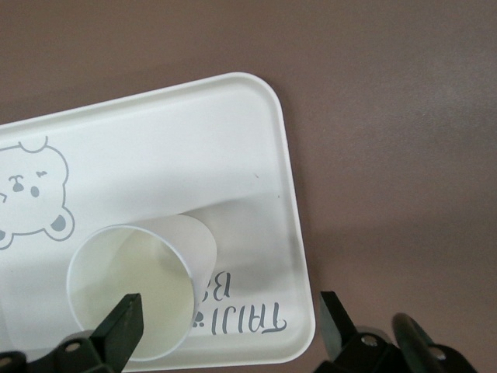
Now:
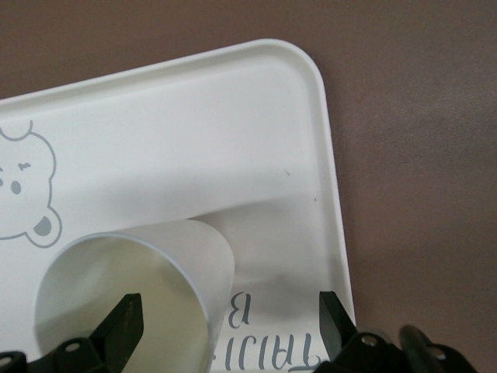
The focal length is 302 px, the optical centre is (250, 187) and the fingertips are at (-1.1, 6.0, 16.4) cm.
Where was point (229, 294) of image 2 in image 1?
[213, 273]
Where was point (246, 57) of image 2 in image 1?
[220, 85]
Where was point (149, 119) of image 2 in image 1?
[144, 134]
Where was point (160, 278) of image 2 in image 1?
[157, 262]
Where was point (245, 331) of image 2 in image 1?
[226, 302]
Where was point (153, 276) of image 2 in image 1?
[151, 260]
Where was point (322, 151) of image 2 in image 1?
[282, 159]
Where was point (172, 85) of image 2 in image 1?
[163, 108]
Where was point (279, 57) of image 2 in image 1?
[247, 85]
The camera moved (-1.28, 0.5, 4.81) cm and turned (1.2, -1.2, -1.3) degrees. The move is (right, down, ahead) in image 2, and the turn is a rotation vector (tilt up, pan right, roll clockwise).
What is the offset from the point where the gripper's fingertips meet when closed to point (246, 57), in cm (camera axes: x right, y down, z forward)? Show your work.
Match in image 1: (220, 85)
Lens distortion: small
Corrected for the turn = (220, 85) rotated by (-1.2, 1.2, 1.3) degrees = (229, 92)
Parallax in y = 92 − 57 = 35 px
Pixels from centre = 92 − 187 = -95 px
Depth = (focal length × move down − pixels from centre × move ahead) ÷ parallax = (302 × 0.5 − (-95) × 4.81) ÷ 35 = (151 − (-456.95)) ÷ 35 = 607.95 ÷ 35 = 17.4 cm
Right of the camera = (x − centre x) × depth ÷ focal length = (246 − 250) × 17.4 ÷ 302 = -0.2 cm
Down from the camera = (y − centre y) × depth ÷ focal length = (57 − 187) × 17.4 ÷ 302 = -7.5 cm
From the fingertips = (right, down, depth) − fingertips = (-0.2, -7.5, 17.4) − (-1.1, 6.0, 16.4) = (0.9, -13.5, 1.0) cm
Would the fingertips close on that exact spot? no
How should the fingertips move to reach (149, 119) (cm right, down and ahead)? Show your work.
Match in image 1: (144, 134)
Lens distortion: small
Corrected for the turn = (144, 134) rotated by (-1.2, 1.2, 1.3) degrees = (153, 139)
Parallax in y = 139 − 119 = 20 px
Pixels from centre = 139 − 187 = -48 px
Depth = (focal length × move down − pixels from centre × move ahead) ÷ parallax = (302 × 0.5 − (-48) × 4.81) ÷ 20 = (151 − (-230.88)) ÷ 20 = 381.88 ÷ 20 = 19.1 cm
Right of the camera = (x − centre x) × depth ÷ focal length = (149 − 250) × 19.1 ÷ 302 = -6.4 cm
Down from the camera = (y − centre y) × depth ÷ focal length = (119 − 187) × 19.1 ÷ 302 = -4.3 cm
From the fingertips = (right, down, depth) − fingertips = (-6.4, -4.3, 19.1) − (-1.1, 6.0, 16.4) = (-5.3, -10.3, 2.7) cm
Would the fingertips close on that exact spot? no
